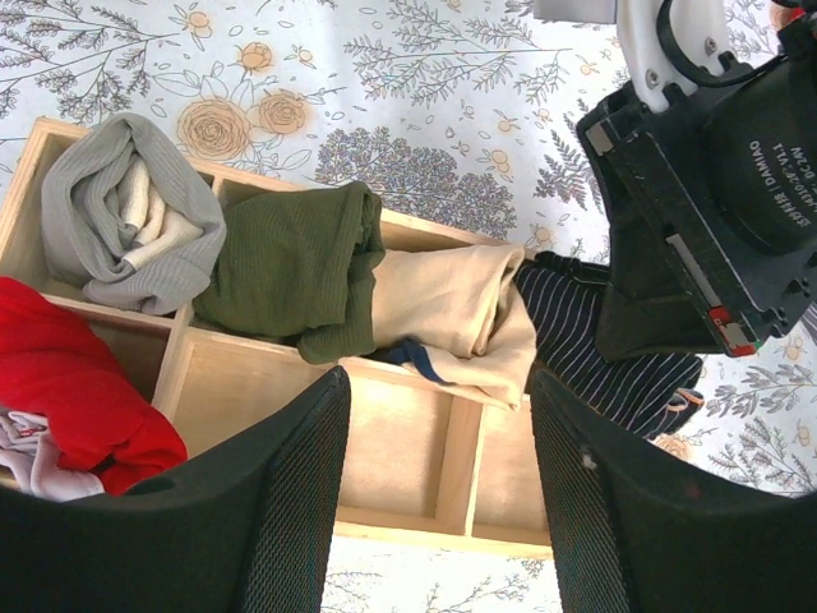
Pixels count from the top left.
**Question:** When the cream cloth @ x=449, y=305 is moved to the wooden organizer box @ x=442, y=488, is the motion up or down in the image?
a: down b: up
**Answer:** a

**Question:** In the direction the gripper is pointing, would moving 40 mm leave the fingertips short of the cream cloth @ x=449, y=305?
a: No b: Yes
**Answer:** b

**Question:** Picture the gripper moving 20 mm forward the way it points: would its fingertips end up past the wooden organizer box @ x=442, y=488?
a: Yes b: No
**Answer:** b

